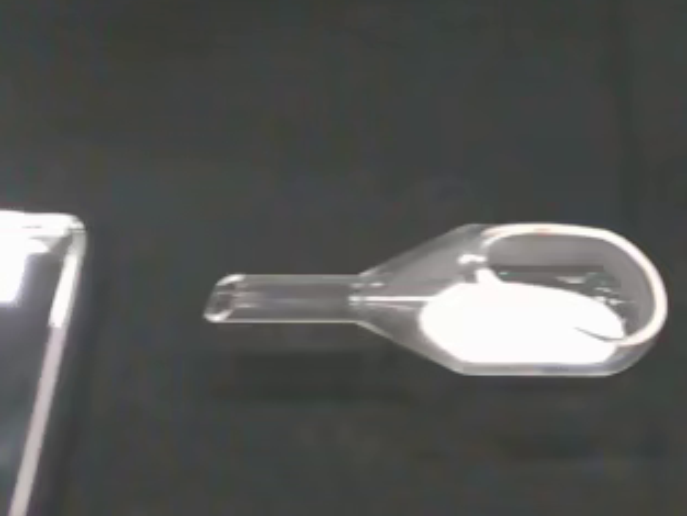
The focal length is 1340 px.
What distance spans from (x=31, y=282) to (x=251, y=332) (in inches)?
2.28

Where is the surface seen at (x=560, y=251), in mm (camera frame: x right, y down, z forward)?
(54, -2, 329)

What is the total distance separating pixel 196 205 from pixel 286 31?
6.8 cm

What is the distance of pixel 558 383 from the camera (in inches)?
12.42

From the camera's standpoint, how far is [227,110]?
14.83 inches

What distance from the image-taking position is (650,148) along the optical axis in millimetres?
362

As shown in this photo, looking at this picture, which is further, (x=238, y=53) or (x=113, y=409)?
(x=238, y=53)

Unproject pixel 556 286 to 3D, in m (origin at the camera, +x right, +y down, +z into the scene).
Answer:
(0.052, 0.007, 0.325)

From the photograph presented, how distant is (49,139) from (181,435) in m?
0.103

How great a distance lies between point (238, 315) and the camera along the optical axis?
331 millimetres

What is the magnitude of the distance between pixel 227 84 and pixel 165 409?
0.107 m

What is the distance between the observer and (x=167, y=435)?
0.314m

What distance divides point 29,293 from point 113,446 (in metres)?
0.051

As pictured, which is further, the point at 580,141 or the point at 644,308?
the point at 580,141

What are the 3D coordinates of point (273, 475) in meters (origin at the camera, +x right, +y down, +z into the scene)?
(-0.016, 0.050, 0.306)

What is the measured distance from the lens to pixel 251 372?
0.324 m

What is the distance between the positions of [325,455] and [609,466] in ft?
0.213

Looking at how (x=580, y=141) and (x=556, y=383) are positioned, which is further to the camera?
(x=580, y=141)

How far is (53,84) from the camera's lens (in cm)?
38.5

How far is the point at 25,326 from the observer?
0.334 meters

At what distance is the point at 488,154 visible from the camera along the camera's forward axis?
363mm
